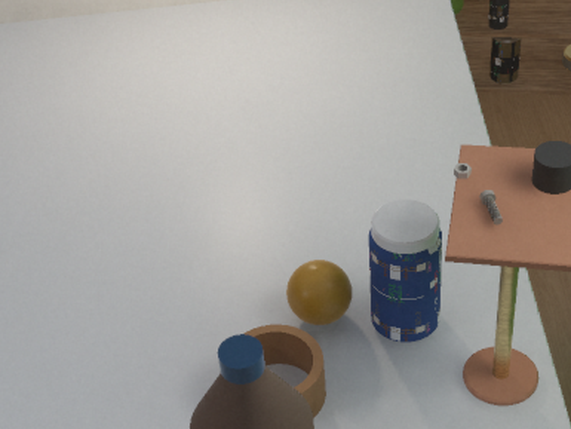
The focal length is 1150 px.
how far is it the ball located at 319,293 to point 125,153 My estimate is 39.5 centimetres.
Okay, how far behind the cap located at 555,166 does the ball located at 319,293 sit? Depth difference is 19.0 centimetres.
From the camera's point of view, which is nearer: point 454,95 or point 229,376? Point 229,376 is the nearer one.
